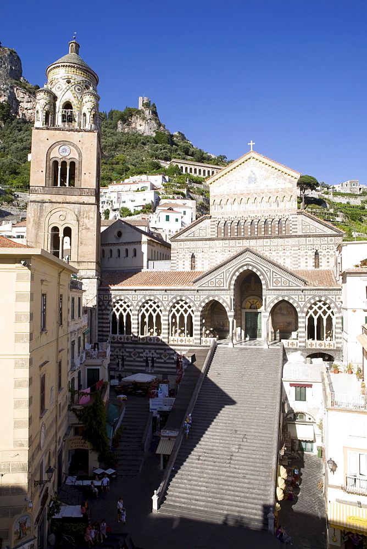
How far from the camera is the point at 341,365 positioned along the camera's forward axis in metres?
29.2

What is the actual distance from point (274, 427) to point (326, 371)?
4458 mm

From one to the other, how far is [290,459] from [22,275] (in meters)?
19.0

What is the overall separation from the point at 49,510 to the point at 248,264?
70.0 feet

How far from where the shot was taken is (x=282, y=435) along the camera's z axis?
969 inches

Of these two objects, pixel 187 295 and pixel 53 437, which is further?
pixel 187 295

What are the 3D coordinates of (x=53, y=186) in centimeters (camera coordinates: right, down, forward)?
(-1083, -728, 3509)

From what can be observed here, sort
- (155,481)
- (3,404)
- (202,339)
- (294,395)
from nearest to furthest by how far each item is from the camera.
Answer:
(3,404)
(155,481)
(294,395)
(202,339)

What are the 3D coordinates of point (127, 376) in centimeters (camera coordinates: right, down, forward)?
(-424, 780, 3216)

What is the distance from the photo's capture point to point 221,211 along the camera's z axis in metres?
38.2

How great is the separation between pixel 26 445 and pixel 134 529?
751 centimetres

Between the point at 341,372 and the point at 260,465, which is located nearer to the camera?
the point at 260,465

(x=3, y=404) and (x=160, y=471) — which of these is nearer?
(x=3, y=404)

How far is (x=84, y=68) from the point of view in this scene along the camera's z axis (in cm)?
3634

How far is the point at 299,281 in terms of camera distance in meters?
31.5

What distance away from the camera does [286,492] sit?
67.4ft

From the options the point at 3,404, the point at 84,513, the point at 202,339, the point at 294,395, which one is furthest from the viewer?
the point at 202,339

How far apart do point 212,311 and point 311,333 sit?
333 inches

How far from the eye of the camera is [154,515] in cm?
1873

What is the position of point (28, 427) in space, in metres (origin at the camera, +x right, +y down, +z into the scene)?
(-4.94, 4.89, 13.50)

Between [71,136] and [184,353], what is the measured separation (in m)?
20.3

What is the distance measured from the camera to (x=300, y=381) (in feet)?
88.6

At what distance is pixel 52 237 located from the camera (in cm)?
3541
